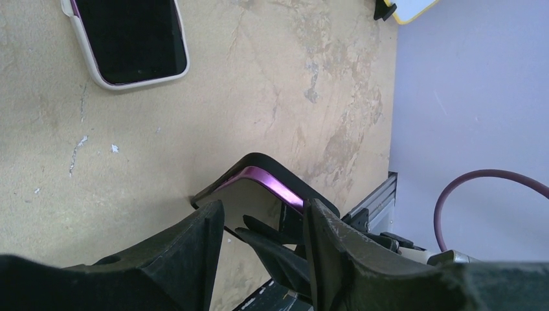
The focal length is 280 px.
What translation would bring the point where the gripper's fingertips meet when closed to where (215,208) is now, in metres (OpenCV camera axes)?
(-0.021, -0.002, -0.021)

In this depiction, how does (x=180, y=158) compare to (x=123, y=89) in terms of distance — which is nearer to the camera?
(x=123, y=89)

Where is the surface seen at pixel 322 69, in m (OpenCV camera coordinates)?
(0.064, -0.131, 0.411)

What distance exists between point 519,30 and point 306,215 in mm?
633

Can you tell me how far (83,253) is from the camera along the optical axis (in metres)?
0.21

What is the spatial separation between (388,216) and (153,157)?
0.67 m

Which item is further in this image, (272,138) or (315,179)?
(315,179)

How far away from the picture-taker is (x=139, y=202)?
23.3 centimetres

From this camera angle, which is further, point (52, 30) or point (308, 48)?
point (308, 48)

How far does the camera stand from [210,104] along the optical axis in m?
0.27

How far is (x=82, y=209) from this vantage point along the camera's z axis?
20.1 centimetres

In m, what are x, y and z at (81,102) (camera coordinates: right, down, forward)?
(-0.136, -0.038, 0.190)

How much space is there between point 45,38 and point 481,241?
0.84 m

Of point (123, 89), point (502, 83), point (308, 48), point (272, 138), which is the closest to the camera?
point (123, 89)

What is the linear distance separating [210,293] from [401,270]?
0.330 ft

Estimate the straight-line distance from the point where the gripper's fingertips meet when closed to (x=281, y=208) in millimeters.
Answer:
21

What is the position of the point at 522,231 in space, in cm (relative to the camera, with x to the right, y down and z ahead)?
(52.7, 15.9, 59.5)

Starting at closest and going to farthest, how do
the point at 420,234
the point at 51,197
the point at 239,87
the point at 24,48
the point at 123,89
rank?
the point at 24,48
the point at 51,197
the point at 123,89
the point at 239,87
the point at 420,234

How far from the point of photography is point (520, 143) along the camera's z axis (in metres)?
0.56

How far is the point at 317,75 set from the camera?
404 millimetres

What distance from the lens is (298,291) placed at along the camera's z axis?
0.24 meters

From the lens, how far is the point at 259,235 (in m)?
0.22

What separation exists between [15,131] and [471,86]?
72.0 cm

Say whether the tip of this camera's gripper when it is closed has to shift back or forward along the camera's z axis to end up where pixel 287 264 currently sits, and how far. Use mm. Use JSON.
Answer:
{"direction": "forward", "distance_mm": 78}

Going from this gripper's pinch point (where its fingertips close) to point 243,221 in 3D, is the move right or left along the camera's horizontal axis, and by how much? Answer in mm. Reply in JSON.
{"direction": "left", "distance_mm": 20}

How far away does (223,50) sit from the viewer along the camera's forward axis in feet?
0.90

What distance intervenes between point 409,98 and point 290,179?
0.62 meters
